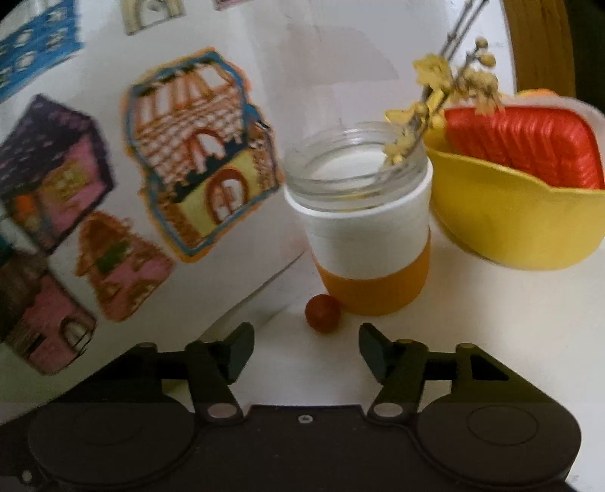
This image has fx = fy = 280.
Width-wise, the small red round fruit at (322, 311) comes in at 0.025 meters.
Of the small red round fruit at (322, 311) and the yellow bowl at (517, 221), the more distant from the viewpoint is the small red round fruit.
